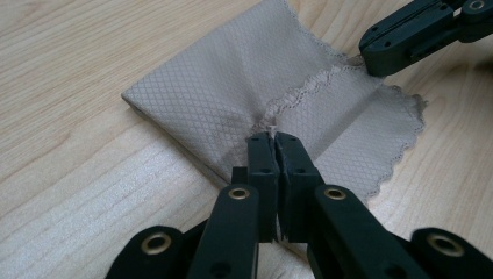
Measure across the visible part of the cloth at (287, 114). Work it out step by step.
Actual size ≈ 11.1 cm
Edges: (193, 45), (379, 182)
Size in pixels = √((379 − 193)² + (182 − 45)²) = 231 px
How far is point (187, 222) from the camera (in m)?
0.110
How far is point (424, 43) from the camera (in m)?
0.124
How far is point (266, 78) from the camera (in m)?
0.137
